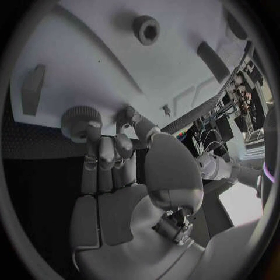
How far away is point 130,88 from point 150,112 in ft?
0.273

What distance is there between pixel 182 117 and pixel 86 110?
36.2 cm

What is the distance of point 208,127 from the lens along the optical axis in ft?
3.222

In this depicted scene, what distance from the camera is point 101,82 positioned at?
0.213 feet

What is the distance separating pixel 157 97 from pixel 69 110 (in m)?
0.126

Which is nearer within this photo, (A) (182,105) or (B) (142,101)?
(B) (142,101)

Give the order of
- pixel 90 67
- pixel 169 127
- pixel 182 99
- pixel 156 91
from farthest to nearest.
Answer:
pixel 169 127, pixel 182 99, pixel 156 91, pixel 90 67

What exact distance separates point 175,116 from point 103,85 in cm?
23.9

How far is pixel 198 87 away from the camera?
0.130 metres

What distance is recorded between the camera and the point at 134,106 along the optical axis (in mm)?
124

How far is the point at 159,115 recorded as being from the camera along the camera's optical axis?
0.195 metres

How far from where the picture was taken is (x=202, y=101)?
0.727ft

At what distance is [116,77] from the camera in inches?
2.66

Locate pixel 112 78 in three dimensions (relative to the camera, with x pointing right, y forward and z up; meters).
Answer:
(-0.026, 0.067, 0.049)

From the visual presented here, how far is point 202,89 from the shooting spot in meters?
0.138

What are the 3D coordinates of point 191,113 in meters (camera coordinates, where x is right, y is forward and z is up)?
(0.255, 0.320, 0.101)

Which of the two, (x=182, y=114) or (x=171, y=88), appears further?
(x=182, y=114)
